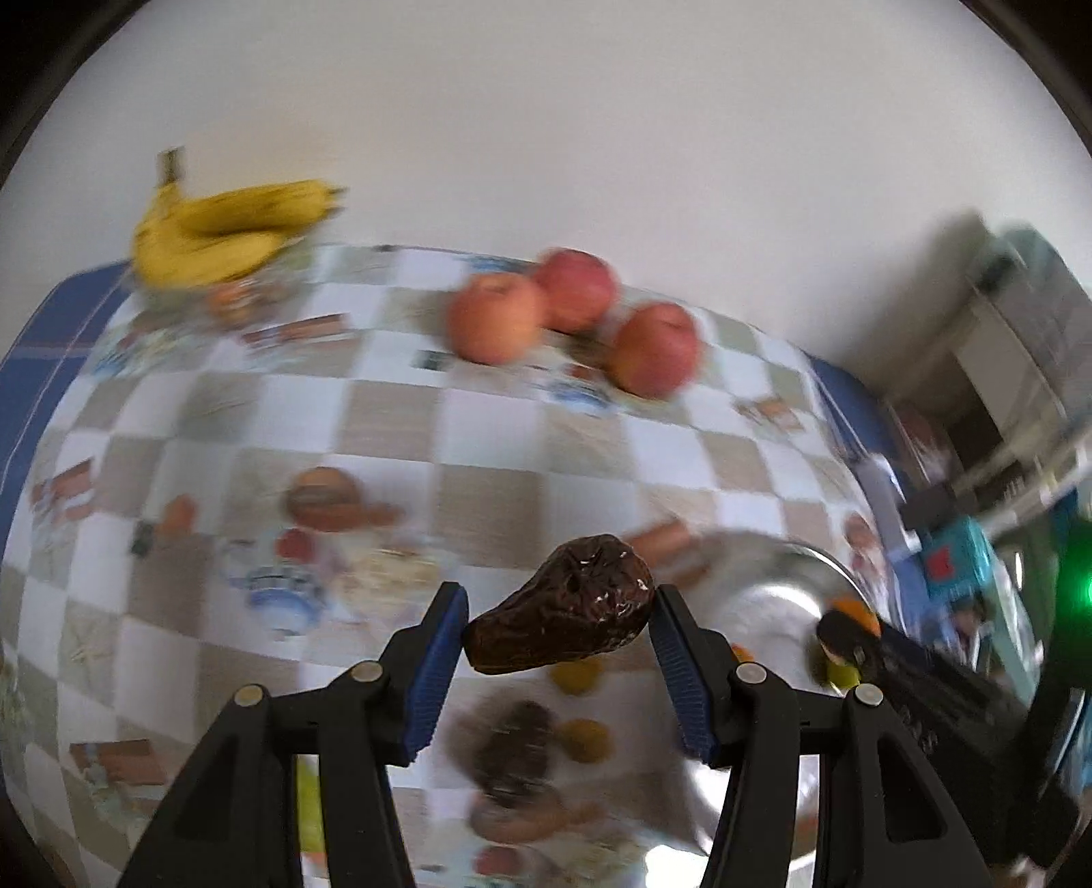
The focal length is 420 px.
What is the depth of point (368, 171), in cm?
27.7
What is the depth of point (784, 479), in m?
0.324
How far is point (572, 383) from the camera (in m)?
0.316
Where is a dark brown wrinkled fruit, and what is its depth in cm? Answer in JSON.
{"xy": [585, 602], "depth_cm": 10.5}
